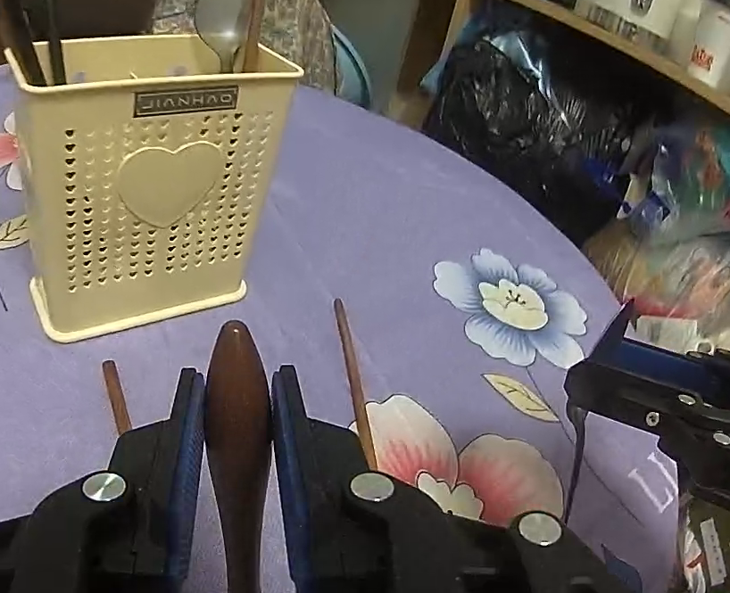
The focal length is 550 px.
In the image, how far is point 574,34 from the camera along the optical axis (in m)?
0.814

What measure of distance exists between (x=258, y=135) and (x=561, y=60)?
75.6cm

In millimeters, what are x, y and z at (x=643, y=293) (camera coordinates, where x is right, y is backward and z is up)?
(393, -694, -5)

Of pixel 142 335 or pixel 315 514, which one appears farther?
pixel 142 335

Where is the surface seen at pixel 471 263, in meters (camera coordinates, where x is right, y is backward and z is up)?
(0.092, -0.465, 0.027)

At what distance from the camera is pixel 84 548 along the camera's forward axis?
0.059 meters

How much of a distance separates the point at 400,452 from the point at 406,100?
3.518 ft

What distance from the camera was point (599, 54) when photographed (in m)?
0.794

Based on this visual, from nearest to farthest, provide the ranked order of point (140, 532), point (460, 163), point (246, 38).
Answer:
point (140, 532)
point (246, 38)
point (460, 163)

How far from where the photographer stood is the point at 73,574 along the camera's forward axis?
54 millimetres

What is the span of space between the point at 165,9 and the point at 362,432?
0.839m

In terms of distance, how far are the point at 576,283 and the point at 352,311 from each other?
243mm

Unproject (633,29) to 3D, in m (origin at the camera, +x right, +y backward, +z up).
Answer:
(0.422, -0.676, 0.370)

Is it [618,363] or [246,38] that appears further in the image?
[246,38]

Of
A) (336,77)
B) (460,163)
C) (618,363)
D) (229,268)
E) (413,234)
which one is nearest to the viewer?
(618,363)

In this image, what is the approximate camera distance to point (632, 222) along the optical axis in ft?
2.407

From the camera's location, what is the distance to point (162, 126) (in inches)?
8.99

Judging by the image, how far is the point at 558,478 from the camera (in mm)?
312

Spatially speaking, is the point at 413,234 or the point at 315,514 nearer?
the point at 315,514

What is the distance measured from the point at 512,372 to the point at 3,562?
352 millimetres

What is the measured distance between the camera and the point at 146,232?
265 mm

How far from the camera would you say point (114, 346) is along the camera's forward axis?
28.6cm

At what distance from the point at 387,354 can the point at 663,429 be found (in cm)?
20.7
